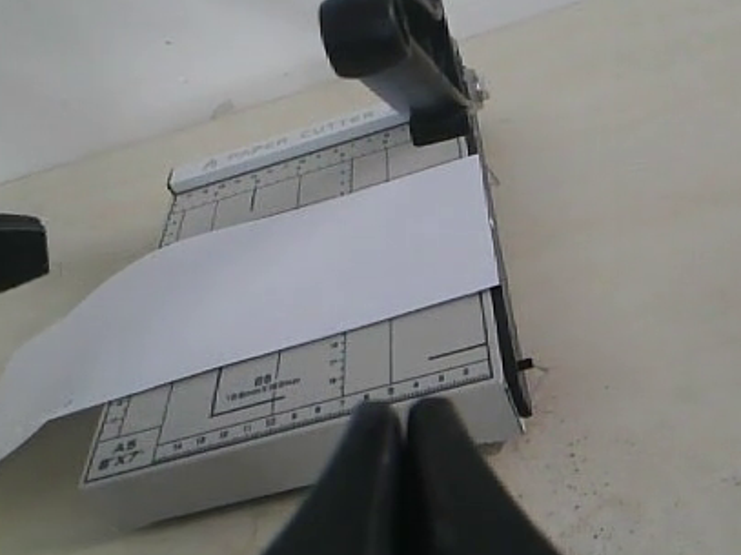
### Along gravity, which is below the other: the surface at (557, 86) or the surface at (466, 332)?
It's the surface at (557, 86).

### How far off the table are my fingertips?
The tips are 18.8 cm up.

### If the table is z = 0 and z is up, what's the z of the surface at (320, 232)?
It's 3.8 cm up.

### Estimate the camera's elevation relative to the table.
The camera is at 28.1 cm.

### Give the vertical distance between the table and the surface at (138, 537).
Its height is 0.0 cm.

